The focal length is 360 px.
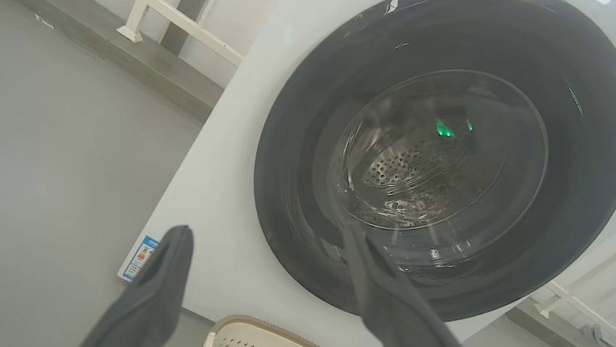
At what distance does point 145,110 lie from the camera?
981 mm

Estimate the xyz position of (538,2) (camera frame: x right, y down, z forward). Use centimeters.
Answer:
(22.6, -16.8, 36.4)

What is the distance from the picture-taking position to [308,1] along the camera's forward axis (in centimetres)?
37.3

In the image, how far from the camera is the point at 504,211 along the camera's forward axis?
53.9 centimetres

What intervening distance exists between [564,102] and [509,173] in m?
0.121

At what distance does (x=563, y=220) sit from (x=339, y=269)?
1.008ft

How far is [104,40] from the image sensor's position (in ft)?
3.346

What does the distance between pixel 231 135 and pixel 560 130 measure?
0.402 metres

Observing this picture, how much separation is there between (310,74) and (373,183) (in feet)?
0.722

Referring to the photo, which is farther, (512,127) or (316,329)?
(316,329)

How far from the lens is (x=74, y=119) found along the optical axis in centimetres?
80.0

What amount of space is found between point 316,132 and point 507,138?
25.8 cm

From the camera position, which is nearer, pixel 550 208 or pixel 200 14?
pixel 550 208

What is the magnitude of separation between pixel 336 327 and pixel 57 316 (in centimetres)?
44.2

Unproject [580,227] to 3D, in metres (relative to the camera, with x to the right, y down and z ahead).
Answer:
(0.361, 0.072, 0.502)

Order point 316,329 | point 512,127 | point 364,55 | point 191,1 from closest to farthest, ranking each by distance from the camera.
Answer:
point 364,55 → point 512,127 → point 316,329 → point 191,1

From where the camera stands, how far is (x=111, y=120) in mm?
875

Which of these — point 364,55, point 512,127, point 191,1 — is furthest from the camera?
point 191,1

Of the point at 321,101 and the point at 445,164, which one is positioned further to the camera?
the point at 445,164

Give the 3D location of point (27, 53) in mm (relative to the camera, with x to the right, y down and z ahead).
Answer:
(-729, -313, 858)

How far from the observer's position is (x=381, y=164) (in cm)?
53.0

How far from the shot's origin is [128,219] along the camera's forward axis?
0.695 metres

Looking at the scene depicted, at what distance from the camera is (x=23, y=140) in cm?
67.0
